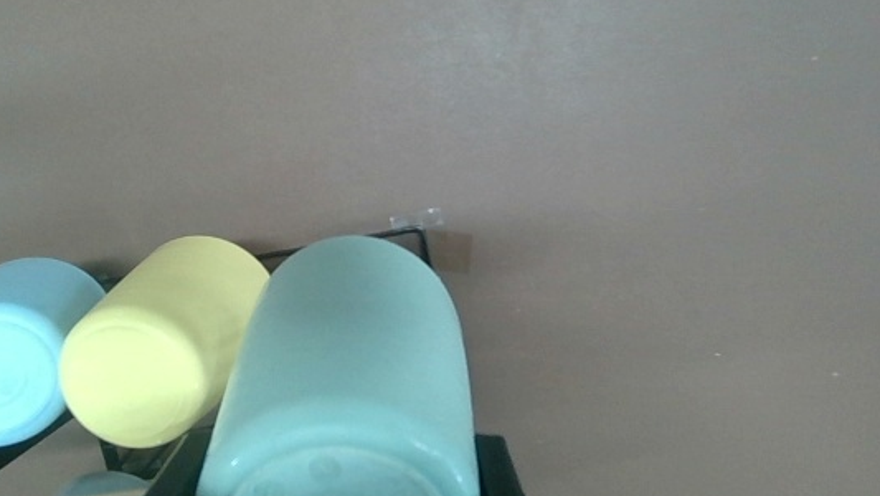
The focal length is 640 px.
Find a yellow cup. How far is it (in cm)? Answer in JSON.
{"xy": [159, 338], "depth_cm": 22.6}
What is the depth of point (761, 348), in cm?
37.6
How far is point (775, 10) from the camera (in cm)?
34.9
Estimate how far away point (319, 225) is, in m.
0.387
